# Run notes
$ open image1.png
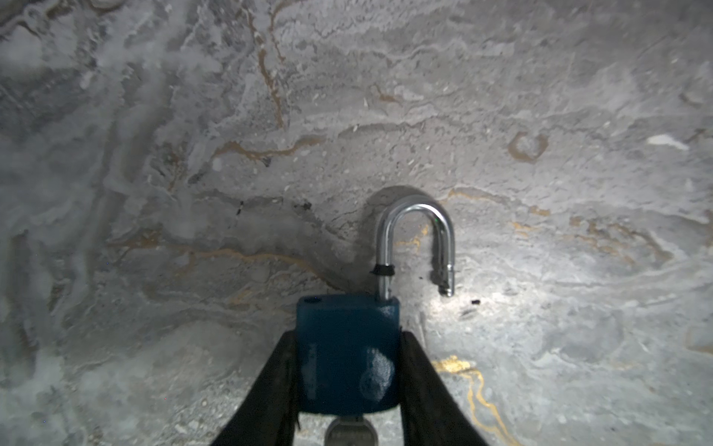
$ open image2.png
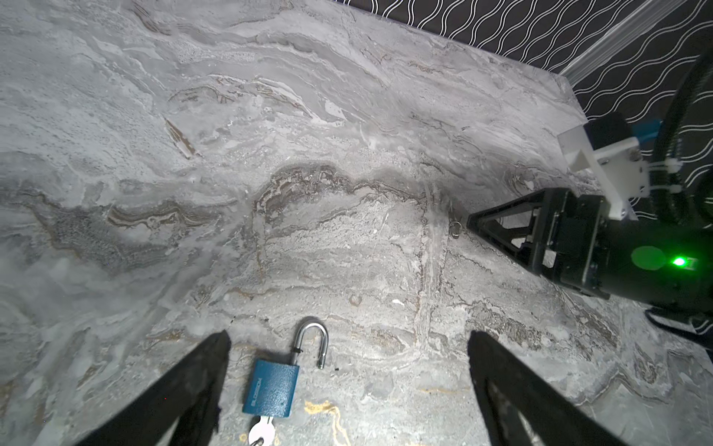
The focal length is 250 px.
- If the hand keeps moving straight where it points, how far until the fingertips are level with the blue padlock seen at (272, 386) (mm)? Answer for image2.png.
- 60 millimeters
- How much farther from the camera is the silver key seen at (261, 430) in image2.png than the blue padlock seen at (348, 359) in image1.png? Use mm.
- 116 millimeters
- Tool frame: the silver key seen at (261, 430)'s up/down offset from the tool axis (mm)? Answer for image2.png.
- 151 millimeters down
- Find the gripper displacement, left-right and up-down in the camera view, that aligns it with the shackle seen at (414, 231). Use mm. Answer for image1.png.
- 27 millimeters to the right, then 34 millimeters up
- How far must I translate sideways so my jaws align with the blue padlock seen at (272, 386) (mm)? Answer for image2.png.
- 62 millimeters to the left
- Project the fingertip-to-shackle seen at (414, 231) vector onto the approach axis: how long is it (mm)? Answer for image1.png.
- 26 millimeters
